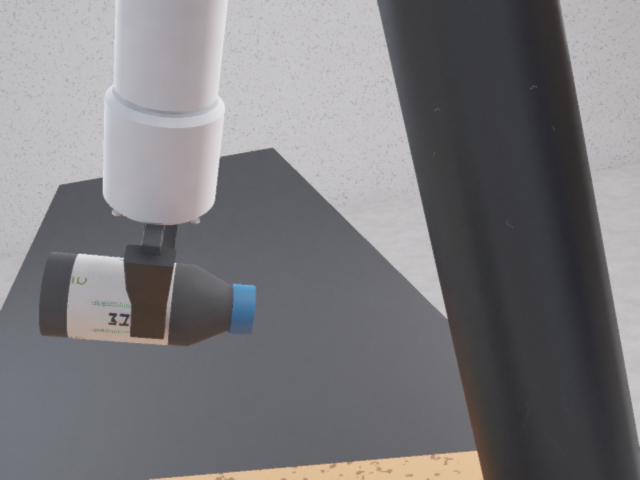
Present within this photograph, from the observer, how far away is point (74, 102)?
11.283ft

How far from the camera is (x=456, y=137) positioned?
0.20 m

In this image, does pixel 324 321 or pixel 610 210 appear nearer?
pixel 324 321

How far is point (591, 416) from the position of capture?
211 millimetres

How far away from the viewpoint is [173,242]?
0.46 meters

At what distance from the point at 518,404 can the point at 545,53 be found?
3.80 inches

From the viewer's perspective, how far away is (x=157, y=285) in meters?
0.38

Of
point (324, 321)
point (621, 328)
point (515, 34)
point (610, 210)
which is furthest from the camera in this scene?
point (610, 210)

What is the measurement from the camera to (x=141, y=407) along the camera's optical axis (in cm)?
69.8

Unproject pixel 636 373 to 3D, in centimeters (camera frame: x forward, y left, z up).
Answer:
(190.4, -80.0, -33.7)

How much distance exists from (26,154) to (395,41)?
3585 mm

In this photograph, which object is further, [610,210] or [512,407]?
[610,210]

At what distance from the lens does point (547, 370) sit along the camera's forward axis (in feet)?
0.68

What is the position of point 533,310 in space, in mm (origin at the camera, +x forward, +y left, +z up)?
(205, -58, -19)

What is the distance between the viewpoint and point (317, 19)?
133.81 inches

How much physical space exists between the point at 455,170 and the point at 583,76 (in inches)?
143.52

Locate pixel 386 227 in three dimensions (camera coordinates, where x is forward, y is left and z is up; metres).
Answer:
(3.298, -0.291, 0.055)

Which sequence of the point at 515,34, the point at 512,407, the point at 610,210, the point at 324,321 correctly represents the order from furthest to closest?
the point at 610,210
the point at 324,321
the point at 512,407
the point at 515,34

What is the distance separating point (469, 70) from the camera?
194 mm

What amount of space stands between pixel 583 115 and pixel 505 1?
144.72 inches

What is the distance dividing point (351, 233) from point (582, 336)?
90.0cm

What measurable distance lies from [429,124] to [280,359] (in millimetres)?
573

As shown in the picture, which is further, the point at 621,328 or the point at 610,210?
the point at 610,210
